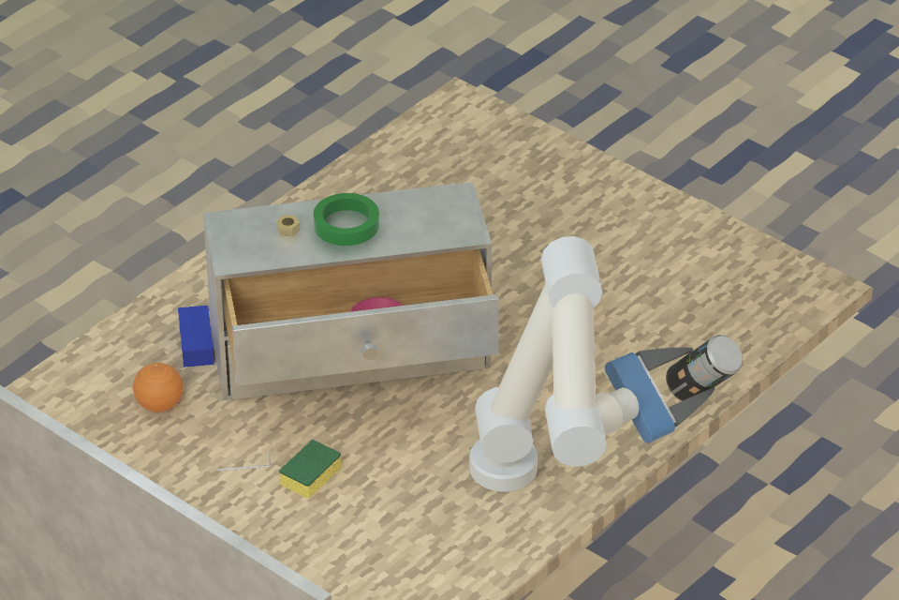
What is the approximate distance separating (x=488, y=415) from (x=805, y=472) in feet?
4.429

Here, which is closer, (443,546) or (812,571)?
(443,546)

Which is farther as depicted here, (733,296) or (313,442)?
(733,296)

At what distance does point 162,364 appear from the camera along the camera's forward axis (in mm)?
4987

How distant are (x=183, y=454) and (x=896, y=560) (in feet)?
5.106

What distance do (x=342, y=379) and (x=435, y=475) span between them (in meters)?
0.254

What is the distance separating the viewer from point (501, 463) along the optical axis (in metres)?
4.846

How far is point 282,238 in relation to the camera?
4.928m

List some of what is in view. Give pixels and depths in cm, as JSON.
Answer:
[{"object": "block", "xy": [196, 336], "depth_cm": 509.6}, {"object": "can", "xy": [704, 367], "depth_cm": 475.5}]

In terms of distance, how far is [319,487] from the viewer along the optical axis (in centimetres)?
486.5

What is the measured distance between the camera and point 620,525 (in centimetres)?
587.8

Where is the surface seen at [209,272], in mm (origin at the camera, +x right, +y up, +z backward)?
(-388, 45, -4994)

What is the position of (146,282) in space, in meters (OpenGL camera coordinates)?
(-0.630, 0.036, -6.432)

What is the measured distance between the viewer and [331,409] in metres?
5.009

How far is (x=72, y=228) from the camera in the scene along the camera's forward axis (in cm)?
657.0

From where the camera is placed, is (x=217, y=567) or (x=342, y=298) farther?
(x=342, y=298)

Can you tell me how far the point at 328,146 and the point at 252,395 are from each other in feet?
6.034

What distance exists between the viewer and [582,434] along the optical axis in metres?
4.575
